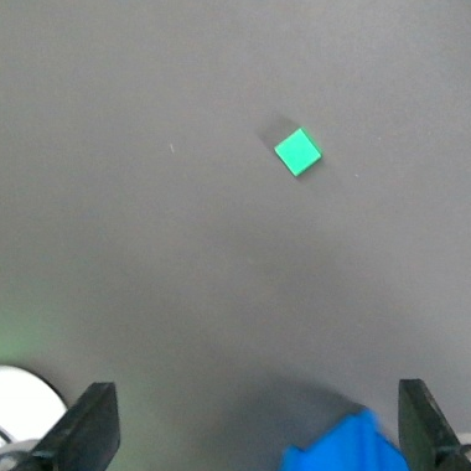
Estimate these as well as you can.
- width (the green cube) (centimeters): 3.9
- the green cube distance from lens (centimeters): 50.6
